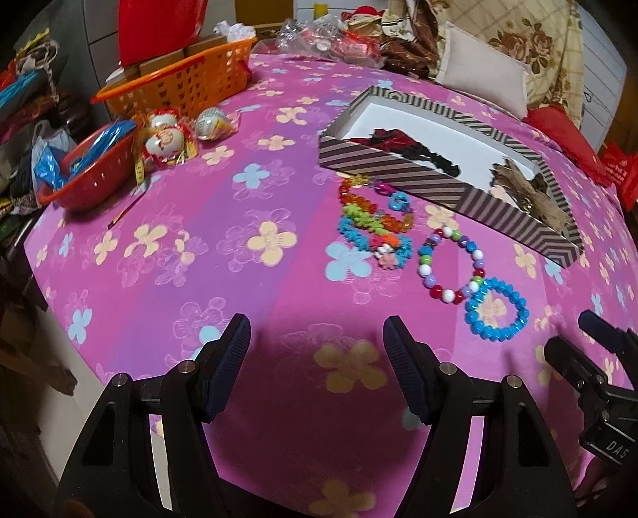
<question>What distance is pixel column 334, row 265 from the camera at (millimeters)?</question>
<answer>Pixel column 334, row 265 sits about 180 mm away.</answer>
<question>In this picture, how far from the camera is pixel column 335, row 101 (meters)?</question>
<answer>Depth: 0.365 m.</answer>
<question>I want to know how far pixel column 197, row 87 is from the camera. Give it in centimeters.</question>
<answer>About 29.6 cm from the camera.</answer>
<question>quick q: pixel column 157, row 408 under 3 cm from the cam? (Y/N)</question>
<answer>N</answer>
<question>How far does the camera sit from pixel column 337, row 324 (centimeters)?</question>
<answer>The camera is 15.6 cm from pixel column 337, row 324.</answer>
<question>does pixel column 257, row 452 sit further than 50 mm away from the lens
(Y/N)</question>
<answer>Y</answer>
